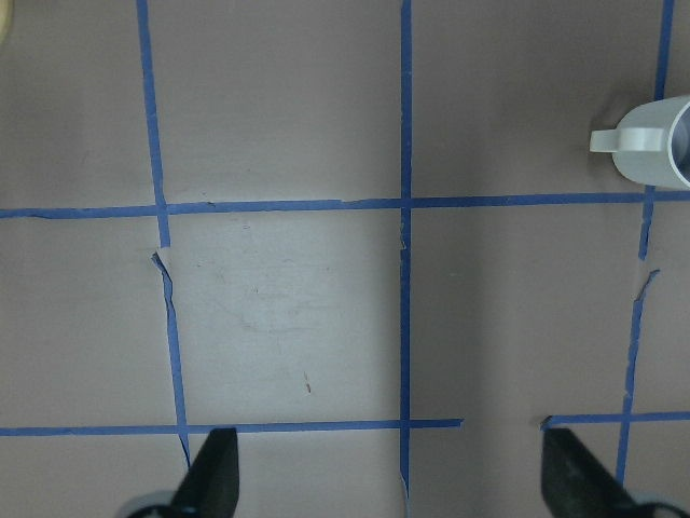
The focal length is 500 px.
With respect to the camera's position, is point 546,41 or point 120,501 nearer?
point 546,41

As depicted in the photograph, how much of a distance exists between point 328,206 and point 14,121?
0.311 meters

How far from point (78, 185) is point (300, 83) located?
239 mm

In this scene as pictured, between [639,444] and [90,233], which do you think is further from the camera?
[639,444]

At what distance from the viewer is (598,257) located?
50.8cm

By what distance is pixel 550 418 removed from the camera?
0.544 meters

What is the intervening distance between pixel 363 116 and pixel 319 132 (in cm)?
4.5

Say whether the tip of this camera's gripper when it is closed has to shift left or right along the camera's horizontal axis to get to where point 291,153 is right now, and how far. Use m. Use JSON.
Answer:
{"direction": "left", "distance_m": 0.067}

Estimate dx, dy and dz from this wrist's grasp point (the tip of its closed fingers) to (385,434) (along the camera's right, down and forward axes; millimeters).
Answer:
(29, 132, 387)

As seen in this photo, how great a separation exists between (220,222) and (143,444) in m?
0.262

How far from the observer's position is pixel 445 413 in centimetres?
54.3

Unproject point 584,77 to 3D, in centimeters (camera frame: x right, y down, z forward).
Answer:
(22.4, -17.4, 47.2)

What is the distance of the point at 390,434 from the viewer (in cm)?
54.7

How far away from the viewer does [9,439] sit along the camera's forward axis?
0.546 meters

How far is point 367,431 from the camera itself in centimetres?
54.6

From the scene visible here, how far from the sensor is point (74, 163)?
48.6 cm

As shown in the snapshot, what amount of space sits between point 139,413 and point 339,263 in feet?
0.893

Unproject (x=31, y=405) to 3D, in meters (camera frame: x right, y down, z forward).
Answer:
(-0.341, 0.156, 0.538)

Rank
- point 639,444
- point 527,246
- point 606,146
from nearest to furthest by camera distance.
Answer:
1. point 606,146
2. point 527,246
3. point 639,444

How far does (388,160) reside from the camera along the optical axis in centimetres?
48.7

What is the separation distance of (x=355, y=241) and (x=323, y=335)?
4.12 inches

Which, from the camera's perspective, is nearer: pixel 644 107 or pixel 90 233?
pixel 644 107

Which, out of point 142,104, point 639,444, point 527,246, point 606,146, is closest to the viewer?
point 606,146

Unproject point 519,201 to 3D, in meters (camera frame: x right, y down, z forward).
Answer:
(0.170, -0.059, 0.496)

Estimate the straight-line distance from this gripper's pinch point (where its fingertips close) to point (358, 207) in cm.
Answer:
35.4

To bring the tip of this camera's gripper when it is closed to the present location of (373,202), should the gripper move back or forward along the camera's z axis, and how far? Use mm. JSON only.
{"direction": "forward", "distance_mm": 335}

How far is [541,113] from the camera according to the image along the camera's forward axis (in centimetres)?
47.9
